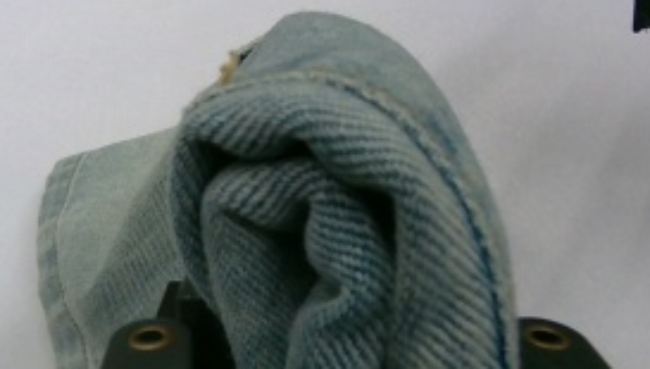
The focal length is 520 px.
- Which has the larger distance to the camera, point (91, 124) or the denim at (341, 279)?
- Point (91, 124).
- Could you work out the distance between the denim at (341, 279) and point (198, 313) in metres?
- 0.031 meters.
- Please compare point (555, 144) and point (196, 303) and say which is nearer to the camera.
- Point (196, 303).
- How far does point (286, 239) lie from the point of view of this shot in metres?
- 0.068 meters.
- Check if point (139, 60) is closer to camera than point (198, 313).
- No.
